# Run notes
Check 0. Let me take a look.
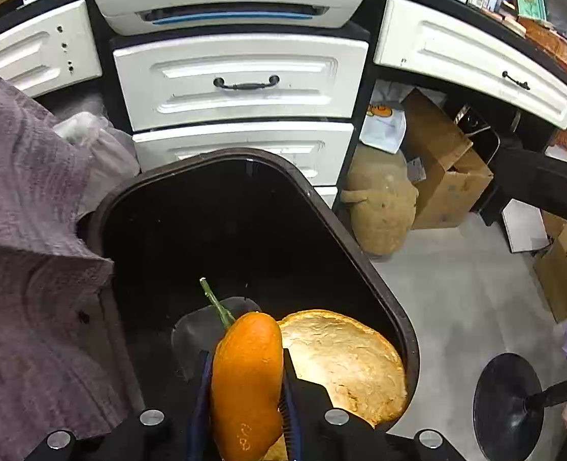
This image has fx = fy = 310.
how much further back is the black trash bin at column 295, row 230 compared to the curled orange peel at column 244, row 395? 10 inches
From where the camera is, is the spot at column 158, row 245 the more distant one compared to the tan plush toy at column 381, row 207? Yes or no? no
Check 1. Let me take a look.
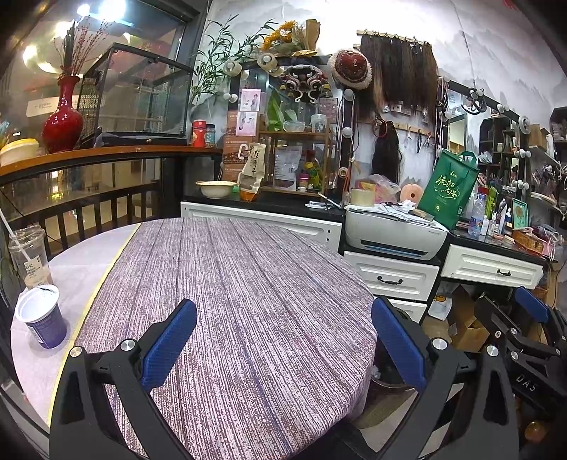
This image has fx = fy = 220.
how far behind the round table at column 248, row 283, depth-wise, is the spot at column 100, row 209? 26 inches
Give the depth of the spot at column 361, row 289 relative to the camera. 15 inches
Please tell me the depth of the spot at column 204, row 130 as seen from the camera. 43 inches
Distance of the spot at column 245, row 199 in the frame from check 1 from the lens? 38 inches
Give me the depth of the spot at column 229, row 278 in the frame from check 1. 16 inches
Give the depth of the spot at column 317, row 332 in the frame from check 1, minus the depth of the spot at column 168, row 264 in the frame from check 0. -4 inches
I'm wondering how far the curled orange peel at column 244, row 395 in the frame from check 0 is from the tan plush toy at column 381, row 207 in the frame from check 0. 31 inches
